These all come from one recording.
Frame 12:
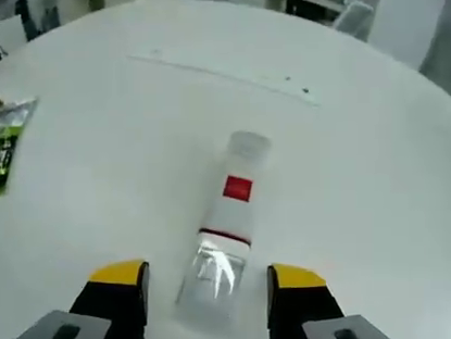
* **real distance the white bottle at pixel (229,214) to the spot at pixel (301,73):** 28 cm
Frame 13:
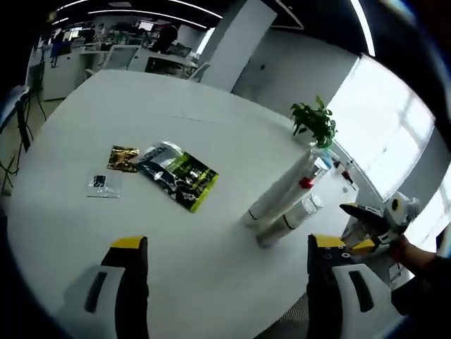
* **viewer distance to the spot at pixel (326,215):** 43 cm
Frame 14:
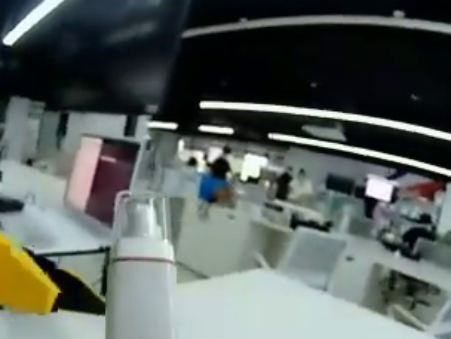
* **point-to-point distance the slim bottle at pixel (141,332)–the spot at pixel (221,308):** 74 cm
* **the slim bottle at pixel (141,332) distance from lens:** 9 cm
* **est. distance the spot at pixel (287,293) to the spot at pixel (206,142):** 498 cm
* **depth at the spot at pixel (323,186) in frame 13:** 61 cm
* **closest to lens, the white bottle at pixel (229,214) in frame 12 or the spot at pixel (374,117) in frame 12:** The white bottle at pixel (229,214) in frame 12
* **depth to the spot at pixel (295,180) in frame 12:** 18 cm
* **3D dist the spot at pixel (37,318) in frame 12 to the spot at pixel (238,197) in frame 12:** 15 cm
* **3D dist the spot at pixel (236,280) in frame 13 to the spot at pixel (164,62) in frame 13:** 285 cm
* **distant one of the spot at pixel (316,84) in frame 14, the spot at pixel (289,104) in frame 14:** The spot at pixel (289,104) in frame 14
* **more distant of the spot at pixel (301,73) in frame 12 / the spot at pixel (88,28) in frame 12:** The spot at pixel (88,28) in frame 12
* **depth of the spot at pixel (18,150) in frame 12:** 16 cm
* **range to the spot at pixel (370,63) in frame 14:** 347 cm
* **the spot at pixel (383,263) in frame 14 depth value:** 214 cm
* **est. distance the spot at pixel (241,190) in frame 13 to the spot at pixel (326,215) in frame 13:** 36 cm
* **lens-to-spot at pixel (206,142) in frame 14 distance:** 586 cm
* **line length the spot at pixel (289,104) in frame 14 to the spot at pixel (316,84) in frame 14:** 97 cm
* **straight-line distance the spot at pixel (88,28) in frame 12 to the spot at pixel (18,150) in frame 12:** 44 cm
